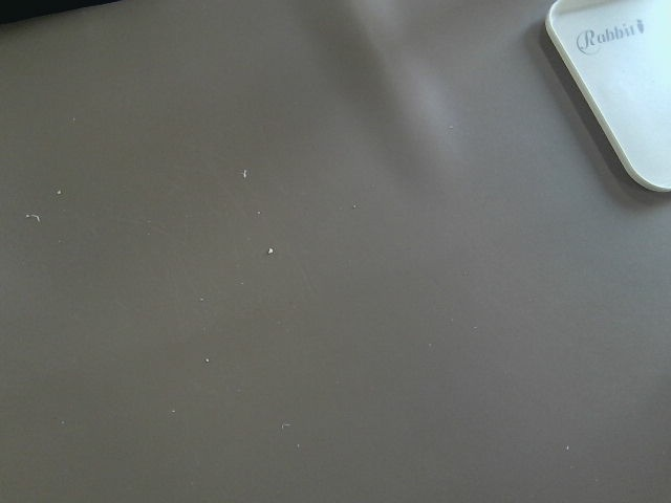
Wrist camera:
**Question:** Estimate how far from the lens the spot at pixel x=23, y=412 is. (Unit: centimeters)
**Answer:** Approx. 33.9 cm.

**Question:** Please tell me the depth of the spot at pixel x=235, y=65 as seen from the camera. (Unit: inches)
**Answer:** Approx. 17.4 in.

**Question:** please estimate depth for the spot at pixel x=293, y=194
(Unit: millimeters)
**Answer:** Approx. 409 mm.

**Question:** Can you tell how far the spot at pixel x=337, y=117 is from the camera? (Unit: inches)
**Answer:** Approx. 17.1 in.

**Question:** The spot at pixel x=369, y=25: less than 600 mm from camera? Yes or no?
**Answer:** Yes.

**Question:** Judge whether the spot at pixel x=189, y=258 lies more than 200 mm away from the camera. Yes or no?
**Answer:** Yes.

